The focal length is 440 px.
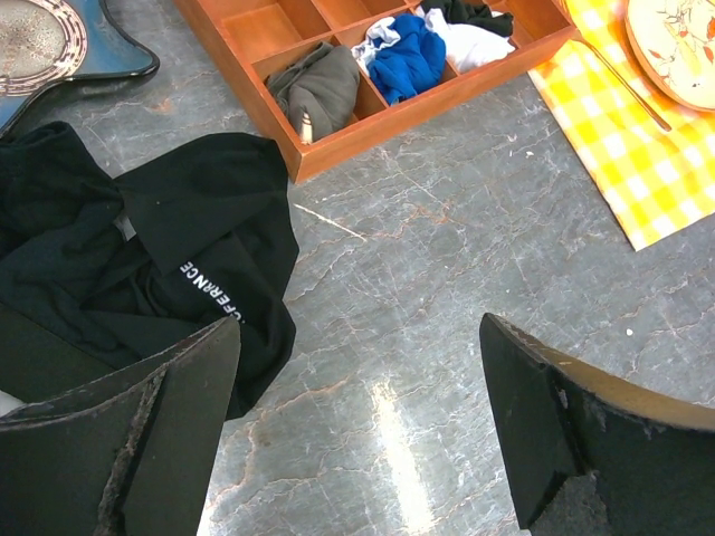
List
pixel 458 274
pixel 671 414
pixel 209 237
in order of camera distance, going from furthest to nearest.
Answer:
pixel 458 274 > pixel 209 237 > pixel 671 414

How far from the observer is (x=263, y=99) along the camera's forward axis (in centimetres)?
33.2

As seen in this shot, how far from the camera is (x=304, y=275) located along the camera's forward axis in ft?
1.15

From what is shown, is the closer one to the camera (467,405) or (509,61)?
(467,405)

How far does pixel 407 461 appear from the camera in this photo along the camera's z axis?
33.2 cm

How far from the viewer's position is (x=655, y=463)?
0.06 m

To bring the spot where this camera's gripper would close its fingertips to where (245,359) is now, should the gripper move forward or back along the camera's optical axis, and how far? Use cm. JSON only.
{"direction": "forward", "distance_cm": 15.3}

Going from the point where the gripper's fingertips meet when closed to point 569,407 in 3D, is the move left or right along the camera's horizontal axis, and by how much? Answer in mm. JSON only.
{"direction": "right", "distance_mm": 41}

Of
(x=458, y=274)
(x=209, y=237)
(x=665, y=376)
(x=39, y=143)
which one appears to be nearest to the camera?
(x=39, y=143)

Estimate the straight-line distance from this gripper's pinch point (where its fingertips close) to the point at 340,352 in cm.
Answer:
19.9

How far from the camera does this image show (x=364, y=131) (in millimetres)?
357

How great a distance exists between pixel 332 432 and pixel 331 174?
213 mm

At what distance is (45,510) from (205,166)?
31.2 centimetres

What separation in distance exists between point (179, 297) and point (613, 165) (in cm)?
45.4

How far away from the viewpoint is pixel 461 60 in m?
0.42

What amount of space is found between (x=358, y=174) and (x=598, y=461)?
13.42 inches

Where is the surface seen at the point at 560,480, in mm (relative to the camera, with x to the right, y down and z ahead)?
(40, 43, 88)

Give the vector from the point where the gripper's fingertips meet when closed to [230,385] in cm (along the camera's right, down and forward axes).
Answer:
(-4.1, 1.9, -0.9)

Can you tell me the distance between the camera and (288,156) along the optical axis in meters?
0.35

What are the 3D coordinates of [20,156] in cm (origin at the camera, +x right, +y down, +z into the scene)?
(-19.5, -6.4, 24.7)

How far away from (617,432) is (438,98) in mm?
374

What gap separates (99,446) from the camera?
0.07 metres

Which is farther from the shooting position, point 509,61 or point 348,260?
point 509,61

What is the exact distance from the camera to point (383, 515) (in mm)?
317

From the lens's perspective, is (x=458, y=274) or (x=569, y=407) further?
(x=458, y=274)

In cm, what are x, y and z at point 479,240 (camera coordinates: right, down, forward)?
(10.7, -2.7, 40.6)

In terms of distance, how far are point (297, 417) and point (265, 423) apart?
0.02 meters
